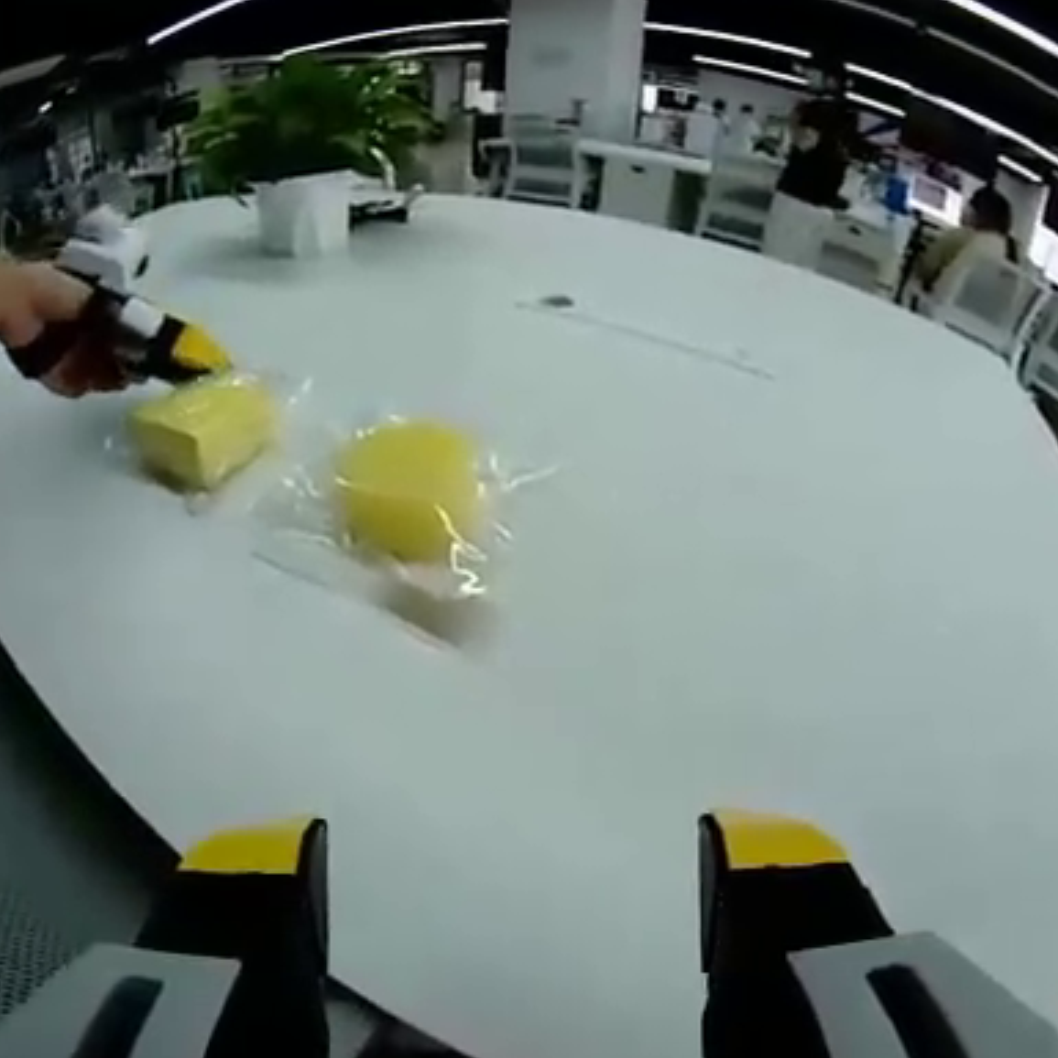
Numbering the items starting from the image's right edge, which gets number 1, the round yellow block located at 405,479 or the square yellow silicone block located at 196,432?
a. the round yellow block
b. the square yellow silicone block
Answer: a.
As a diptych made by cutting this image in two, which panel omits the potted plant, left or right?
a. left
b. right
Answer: b.
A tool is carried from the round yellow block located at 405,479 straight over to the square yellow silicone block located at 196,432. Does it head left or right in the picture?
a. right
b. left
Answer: b.
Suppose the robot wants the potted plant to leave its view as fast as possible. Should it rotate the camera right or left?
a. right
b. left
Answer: a.
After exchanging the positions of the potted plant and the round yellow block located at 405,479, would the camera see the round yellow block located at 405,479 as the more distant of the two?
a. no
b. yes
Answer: b.
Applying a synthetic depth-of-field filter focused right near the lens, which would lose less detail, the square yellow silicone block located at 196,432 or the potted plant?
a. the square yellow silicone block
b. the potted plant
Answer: a.
